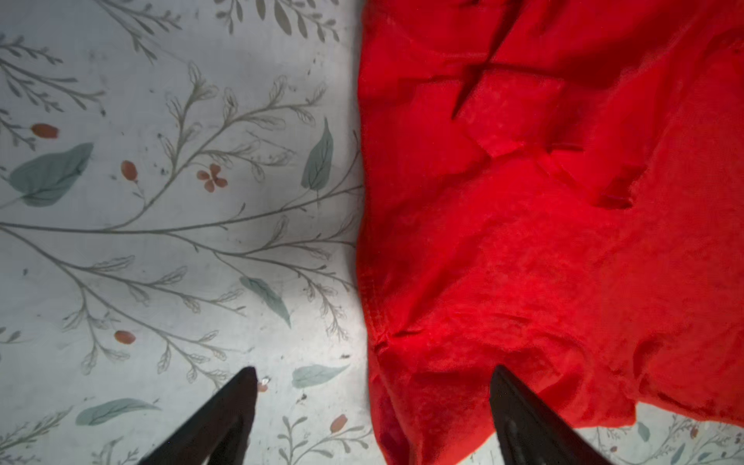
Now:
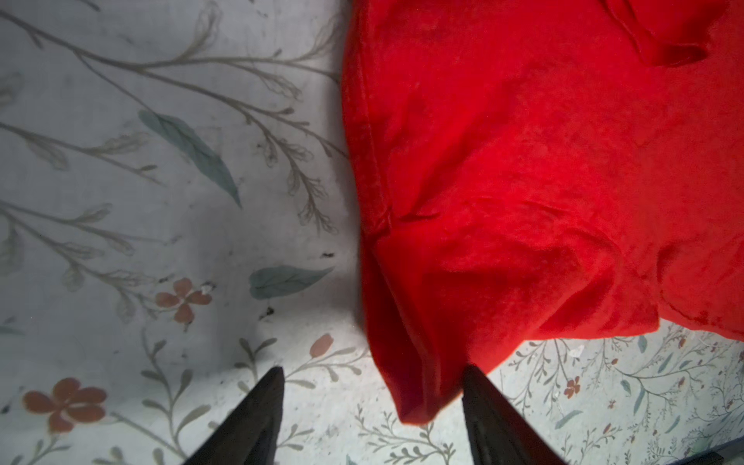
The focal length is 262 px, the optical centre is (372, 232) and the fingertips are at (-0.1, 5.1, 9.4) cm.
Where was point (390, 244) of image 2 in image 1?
[387, 353]
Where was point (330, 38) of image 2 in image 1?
[350, 223]
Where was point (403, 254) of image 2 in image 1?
[397, 359]
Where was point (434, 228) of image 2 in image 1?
[421, 339]
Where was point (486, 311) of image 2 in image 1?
[461, 406]
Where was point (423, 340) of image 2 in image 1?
[409, 429]
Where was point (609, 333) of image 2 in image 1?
[588, 424]
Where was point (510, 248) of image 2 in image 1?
[483, 351]
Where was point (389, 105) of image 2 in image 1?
[385, 267]
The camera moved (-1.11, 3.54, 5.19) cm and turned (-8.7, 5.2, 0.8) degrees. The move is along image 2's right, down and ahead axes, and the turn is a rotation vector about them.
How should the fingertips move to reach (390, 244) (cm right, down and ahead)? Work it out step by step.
Same point in image 1: (387, 353)
Lens distortion: small, but non-square pixels can throw off triangulation
Estimated depth ~ 10.2 cm
Right of the camera = (x - centre x) * depth / focal length = (390 - 372) * 10.2 / 262 = 0.7 cm
Down from the camera = (y - centre y) * depth / focal length = (244 - 232) * 10.2 / 262 = 0.5 cm
From the fingertips = (right, down, depth) - fingertips = (0.7, 0.5, 10.2) - (-0.1, 5.1, 9.4) = (0.8, -4.6, 0.8) cm
Between the fingers? no
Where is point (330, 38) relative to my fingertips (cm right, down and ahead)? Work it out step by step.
Same point in image 1: (350, 223)
Lens distortion: small, but non-square pixels can throw off triangulation
Estimated depth ~ 8.8 cm
Right of the camera ~ -1.4 cm
Down from the camera ~ -6.1 cm
From the fingertips = (right, down, depth) - fingertips = (-1.4, -6.1, 8.8) - (-0.1, 5.1, 9.4) = (-1.3, -11.2, -0.6) cm
Between the fingers? no
